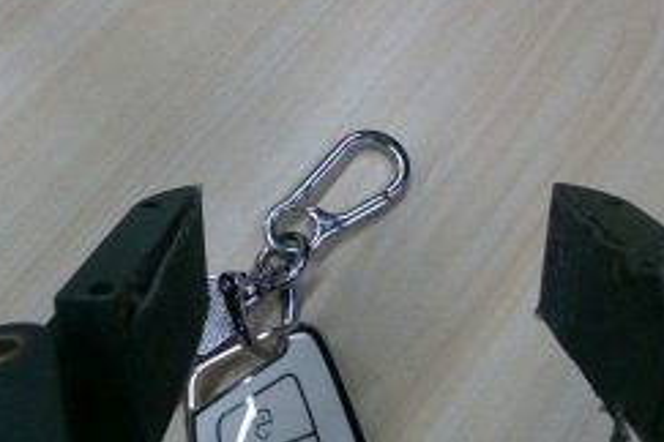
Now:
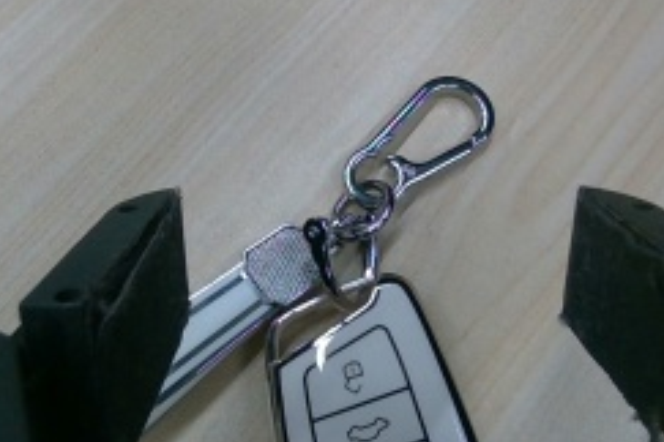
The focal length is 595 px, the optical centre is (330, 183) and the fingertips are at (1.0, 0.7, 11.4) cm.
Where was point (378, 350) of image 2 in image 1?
[287, 398]
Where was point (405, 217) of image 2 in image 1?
[324, 266]
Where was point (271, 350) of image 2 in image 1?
[190, 399]
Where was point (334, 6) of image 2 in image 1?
[263, 64]
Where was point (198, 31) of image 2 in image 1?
[134, 90]
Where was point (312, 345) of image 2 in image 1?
[228, 393]
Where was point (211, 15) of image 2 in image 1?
[147, 74]
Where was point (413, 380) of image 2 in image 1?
[319, 426]
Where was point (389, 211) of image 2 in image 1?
[304, 262]
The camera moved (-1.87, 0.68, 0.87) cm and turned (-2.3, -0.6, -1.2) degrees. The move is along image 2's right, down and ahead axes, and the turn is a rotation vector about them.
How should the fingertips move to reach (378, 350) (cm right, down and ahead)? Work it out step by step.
Match in image 1: (287, 398)
Lens distortion: small
With the camera's turn undone = (287, 398) rotated by (2.3, 0.6, 1.2) degrees = (290, 370)
Disparity in x = 290 - 378 = -88 px
Pixels from centre = 290 - 330 = -40 px
Depth = (focal length * move right - pixels from centre * move ahead) / disparity = (595 * (-1.87) - (-40) * 0.87) / (-88) = (-1112.65 - (-34.8)) / (-88) = -1077.85 / (-88) = 12.2 cm
Right of the camera = (x - centre x) * depth / focal length = (378 - 330) * 12.2 / 595 = 1.0 cm
Down from the camera = (y - centre y) * depth / focal length = (350 - 183) * 12.2 / 595 = 3.4 cm
Offset = (right, down, depth) - fingertips = (1.0, 3.4, 12.2) - (1.0, 0.7, 11.4) = (0.0, 2.7, 0.8) cm
Between the fingers? no
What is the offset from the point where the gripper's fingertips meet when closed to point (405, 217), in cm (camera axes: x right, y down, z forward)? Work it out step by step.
Match in image 1: (324, 266)
Lens distortion: small
With the camera's turn undone = (324, 266) rotated by (2.3, 0.6, 1.2) degrees = (329, 242)
Disparity in x = 329 - 405 = -76 px
Pixels from centre = 329 - 330 = -1 px
Depth = (focal length * move right - pixels from centre * move ahead) / disparity = (595 * (-1.87) - (-1) * 0.87) / (-76) = (-1112.65 - (-0.87)) / (-76) = -1111.78 / (-76) = 14.6 cm
Right of the camera = (x - centre x) * depth / focal length = (405 - 330) * 14.6 / 595 = 1.8 cm
Down from the camera = (y - centre y) * depth / focal length = (217 - 183) * 14.6 / 595 = 0.8 cm
Offset = (right, down, depth) - fingertips = (1.8, 0.8, 14.6) - (1.0, 0.7, 11.4) = (0.8, 0.1, 3.2) cm
Between the fingers? no
